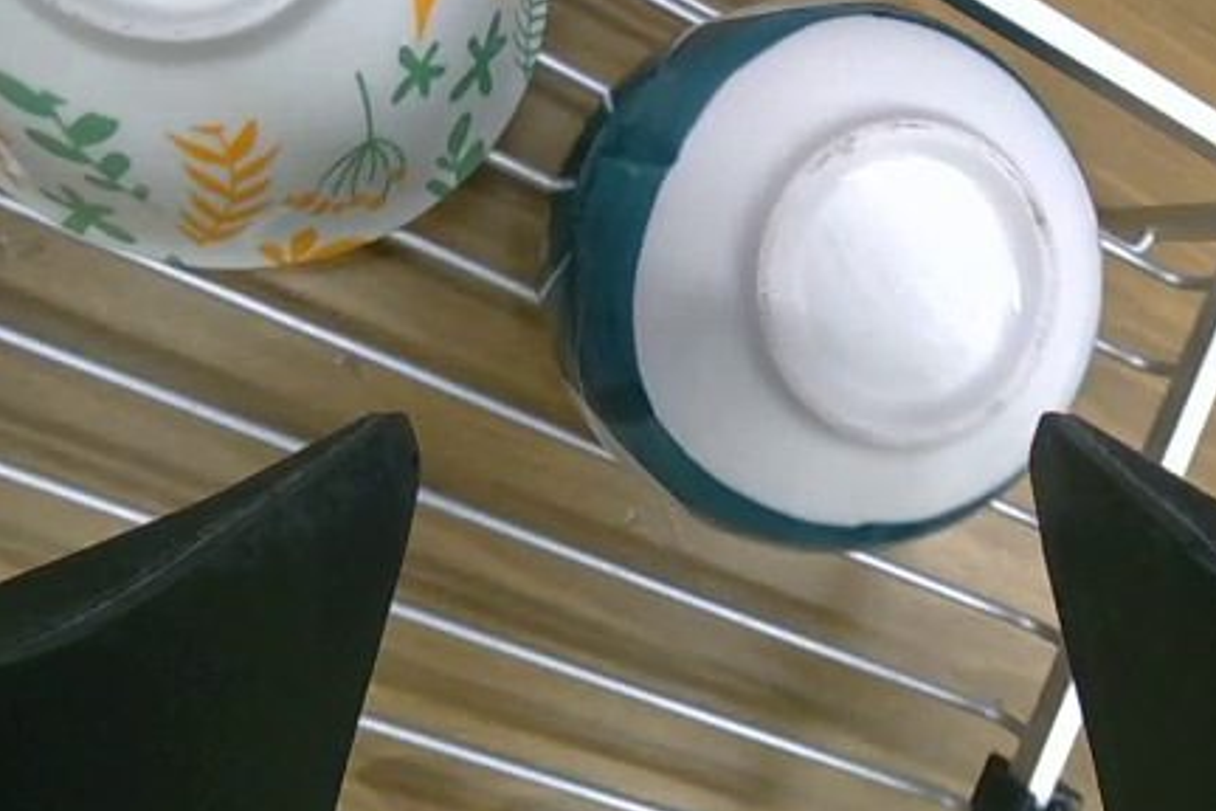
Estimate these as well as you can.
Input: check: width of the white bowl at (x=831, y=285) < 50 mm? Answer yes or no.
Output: no
